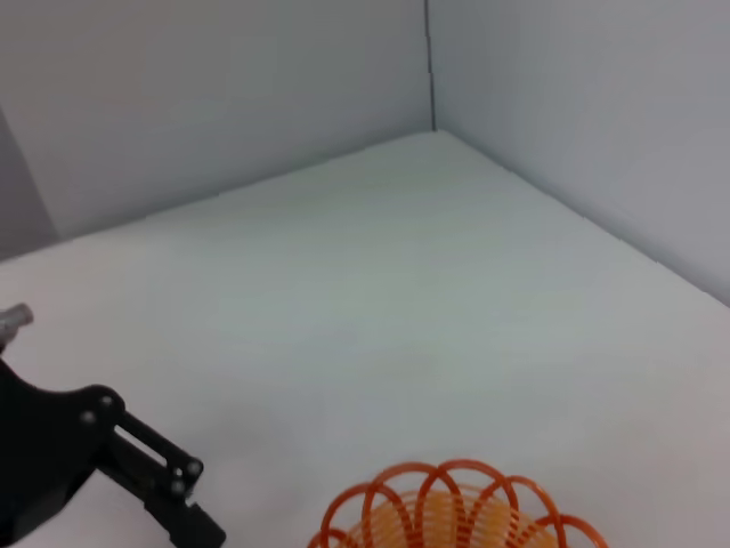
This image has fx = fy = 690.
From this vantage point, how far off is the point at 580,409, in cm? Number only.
38.7
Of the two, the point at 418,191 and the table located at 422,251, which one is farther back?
point at 418,191
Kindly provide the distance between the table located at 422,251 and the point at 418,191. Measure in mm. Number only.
101
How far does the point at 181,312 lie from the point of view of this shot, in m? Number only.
0.521
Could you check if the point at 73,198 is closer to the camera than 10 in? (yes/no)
no
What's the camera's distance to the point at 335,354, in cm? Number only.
45.4
